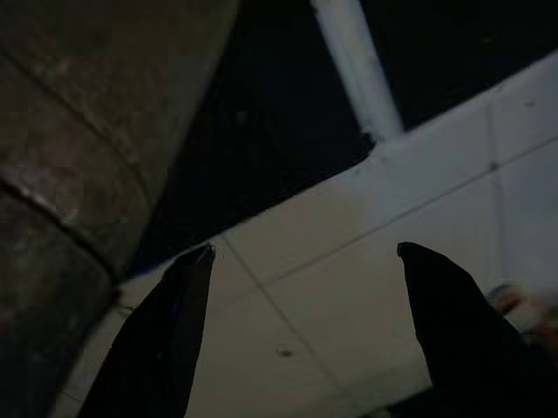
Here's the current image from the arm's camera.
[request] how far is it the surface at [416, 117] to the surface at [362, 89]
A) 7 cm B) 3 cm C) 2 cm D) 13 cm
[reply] D)
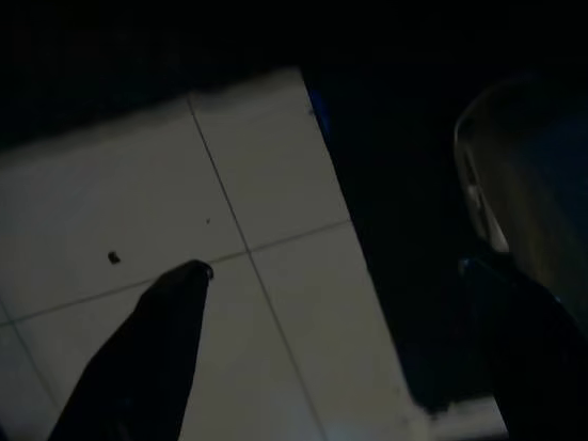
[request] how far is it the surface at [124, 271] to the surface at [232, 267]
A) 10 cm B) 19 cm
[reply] B)
